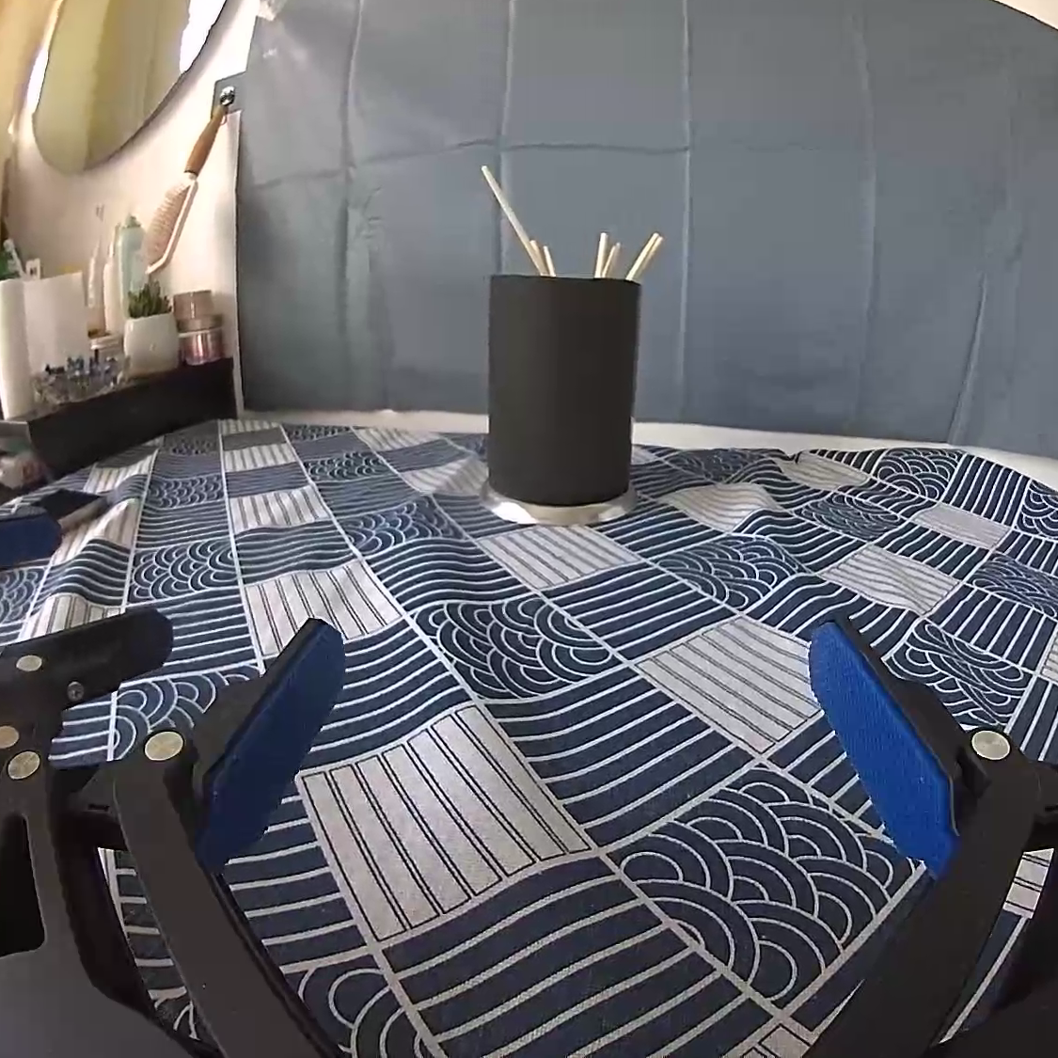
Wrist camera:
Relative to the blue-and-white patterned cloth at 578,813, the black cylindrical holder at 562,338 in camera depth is farther.
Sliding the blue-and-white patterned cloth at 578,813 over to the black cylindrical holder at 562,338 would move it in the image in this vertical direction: up.
